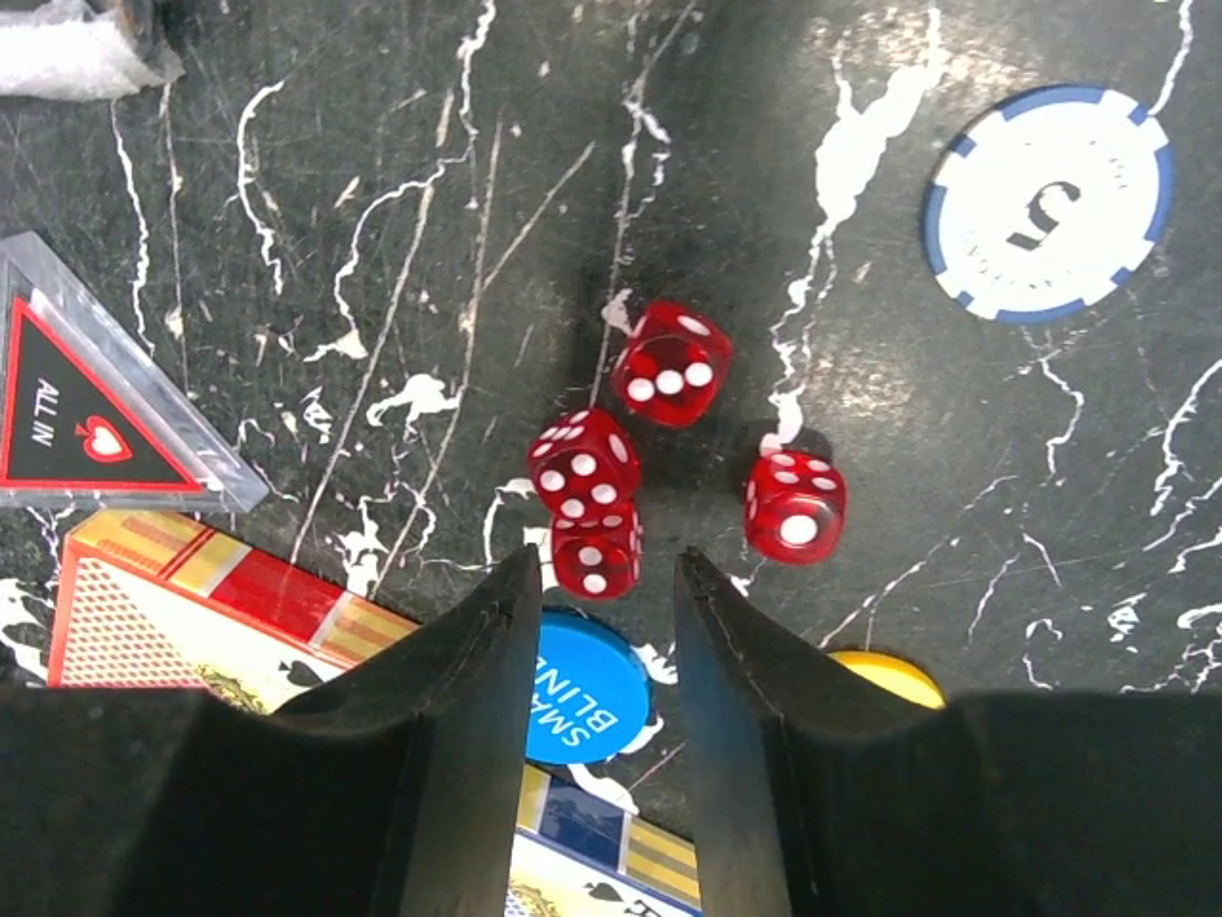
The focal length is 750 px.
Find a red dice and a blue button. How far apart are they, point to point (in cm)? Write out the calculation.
Red dice: pixel (673, 367), depth ≈ 13.5 cm
Blue button: pixel (592, 682), depth ≈ 19.2 cm
Difference across the image ≈ 7.5 cm
Depth difference = 19.2 - 13.5 = 5.7 cm
Total distance = sqrt(difference across the image^2 + depth difference^2) = sqrt(7.5^2 + 5.7^2) = 9.4 cm
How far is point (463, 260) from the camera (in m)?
0.148
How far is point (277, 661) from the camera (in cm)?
17.8
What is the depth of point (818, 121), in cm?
12.9
